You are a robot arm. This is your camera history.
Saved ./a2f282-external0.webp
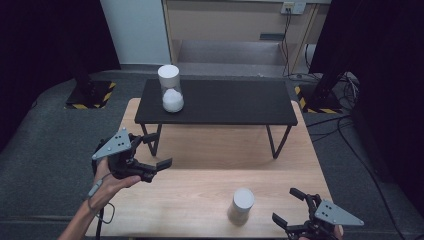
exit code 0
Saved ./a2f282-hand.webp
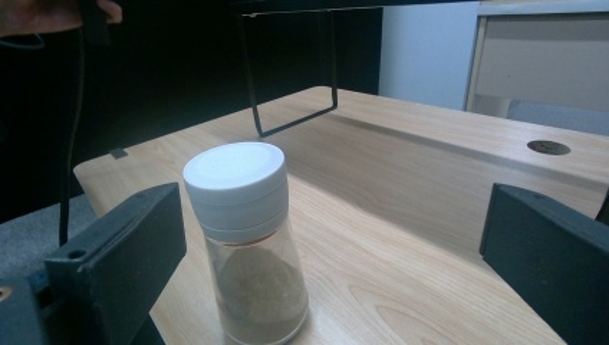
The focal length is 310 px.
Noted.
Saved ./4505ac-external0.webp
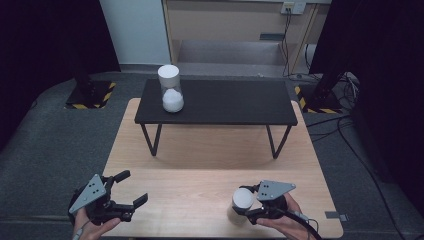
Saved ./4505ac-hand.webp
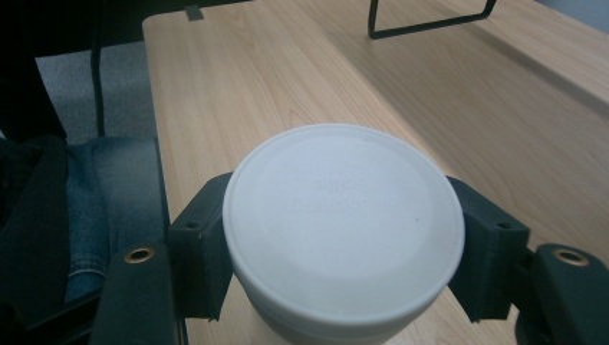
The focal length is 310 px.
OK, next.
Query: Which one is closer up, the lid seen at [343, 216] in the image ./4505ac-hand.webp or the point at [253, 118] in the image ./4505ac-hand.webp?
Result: The lid seen at [343, 216] in the image ./4505ac-hand.webp
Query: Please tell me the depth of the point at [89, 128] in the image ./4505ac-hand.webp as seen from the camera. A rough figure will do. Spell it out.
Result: Forty-eight inches
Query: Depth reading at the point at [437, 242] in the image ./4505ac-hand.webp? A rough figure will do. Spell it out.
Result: Three inches
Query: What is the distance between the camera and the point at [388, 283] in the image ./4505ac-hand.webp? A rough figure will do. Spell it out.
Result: Three inches
